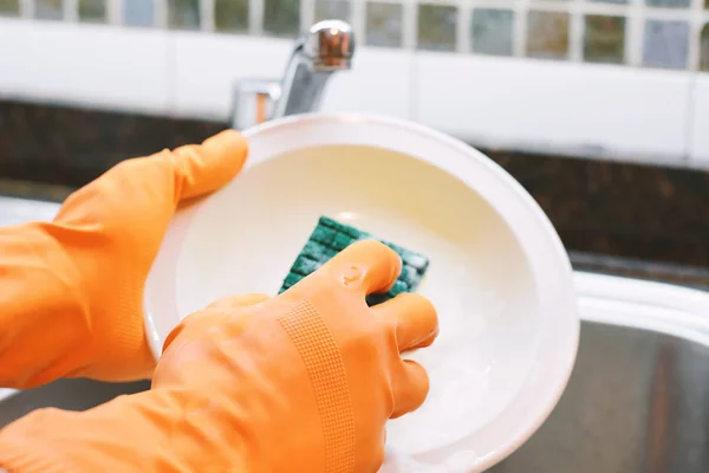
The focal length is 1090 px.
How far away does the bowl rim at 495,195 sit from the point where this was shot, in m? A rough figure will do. 0.63 m.
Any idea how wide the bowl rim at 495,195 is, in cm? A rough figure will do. 22 cm.
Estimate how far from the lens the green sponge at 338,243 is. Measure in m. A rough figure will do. 0.59 m.
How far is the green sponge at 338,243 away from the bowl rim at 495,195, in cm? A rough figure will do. 10 cm.
